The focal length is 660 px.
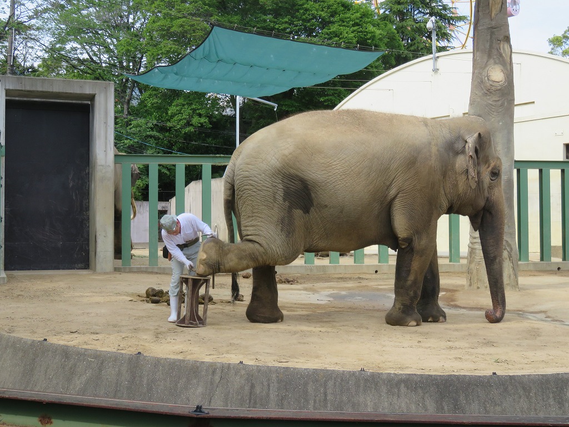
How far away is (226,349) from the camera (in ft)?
17.6

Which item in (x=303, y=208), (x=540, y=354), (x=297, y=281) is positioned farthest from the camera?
(x=297, y=281)

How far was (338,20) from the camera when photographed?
124ft

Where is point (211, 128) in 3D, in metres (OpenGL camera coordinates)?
(-4.52, 5.24, -40.56)

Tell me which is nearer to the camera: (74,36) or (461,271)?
(461,271)

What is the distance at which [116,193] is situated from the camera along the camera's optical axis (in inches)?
567

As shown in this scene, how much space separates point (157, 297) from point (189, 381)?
14.0ft

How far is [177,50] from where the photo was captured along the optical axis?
120ft

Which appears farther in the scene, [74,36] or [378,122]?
[74,36]

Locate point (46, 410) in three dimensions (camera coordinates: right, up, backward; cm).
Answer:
(-159, -132, -439)

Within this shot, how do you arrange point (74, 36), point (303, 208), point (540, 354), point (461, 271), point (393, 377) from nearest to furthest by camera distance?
point (393, 377), point (540, 354), point (303, 208), point (461, 271), point (74, 36)

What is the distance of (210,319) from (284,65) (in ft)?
27.4

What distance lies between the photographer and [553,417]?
389cm

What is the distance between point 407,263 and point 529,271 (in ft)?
26.8

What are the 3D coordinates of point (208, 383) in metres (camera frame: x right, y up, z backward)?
(-0.50, -1.11, -4.30)

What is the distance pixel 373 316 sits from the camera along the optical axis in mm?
7594

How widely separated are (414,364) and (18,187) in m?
9.28

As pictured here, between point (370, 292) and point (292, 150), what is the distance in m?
4.42

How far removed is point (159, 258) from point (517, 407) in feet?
38.1

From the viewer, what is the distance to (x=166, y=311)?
761cm

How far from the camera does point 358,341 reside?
5.85 meters

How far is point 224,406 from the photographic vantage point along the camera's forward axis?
4.25m

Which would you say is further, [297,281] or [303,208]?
[297,281]
